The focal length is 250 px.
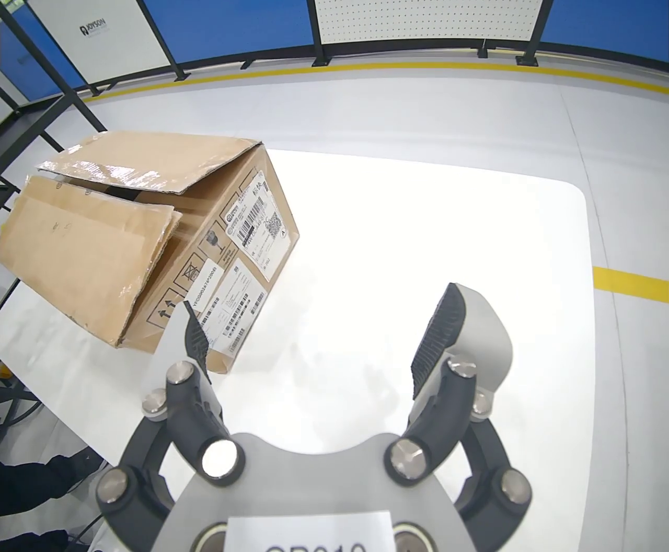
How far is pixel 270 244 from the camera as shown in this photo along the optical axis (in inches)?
13.31

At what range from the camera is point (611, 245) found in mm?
910

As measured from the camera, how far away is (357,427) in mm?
270

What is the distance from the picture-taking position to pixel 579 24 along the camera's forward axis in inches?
51.37

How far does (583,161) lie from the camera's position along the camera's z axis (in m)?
1.128

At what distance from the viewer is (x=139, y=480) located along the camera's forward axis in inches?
2.43

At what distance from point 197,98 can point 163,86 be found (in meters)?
0.658

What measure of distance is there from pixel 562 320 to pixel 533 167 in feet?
4.067

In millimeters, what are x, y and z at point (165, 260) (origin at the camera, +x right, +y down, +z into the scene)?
(-145, -9, 217)

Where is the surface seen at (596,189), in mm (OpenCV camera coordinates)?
(1171, -359, 1043)

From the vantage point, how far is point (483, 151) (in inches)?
49.41

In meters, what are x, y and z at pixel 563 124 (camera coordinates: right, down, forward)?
(1.240, -0.782, 1.262)

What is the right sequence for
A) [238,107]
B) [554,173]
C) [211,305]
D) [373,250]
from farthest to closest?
[238,107] → [554,173] → [373,250] → [211,305]

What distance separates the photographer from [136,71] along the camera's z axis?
94.71 inches

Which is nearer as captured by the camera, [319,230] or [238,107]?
[319,230]

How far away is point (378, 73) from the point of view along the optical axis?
5.881 ft

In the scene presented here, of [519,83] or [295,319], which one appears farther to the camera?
[519,83]

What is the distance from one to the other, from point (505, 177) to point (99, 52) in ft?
12.355

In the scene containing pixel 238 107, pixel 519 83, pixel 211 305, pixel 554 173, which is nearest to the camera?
pixel 211 305

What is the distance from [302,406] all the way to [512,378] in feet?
0.764

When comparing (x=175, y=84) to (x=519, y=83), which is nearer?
(x=519, y=83)

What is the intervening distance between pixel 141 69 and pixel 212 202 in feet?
11.271

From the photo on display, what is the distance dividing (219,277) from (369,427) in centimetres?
22.6
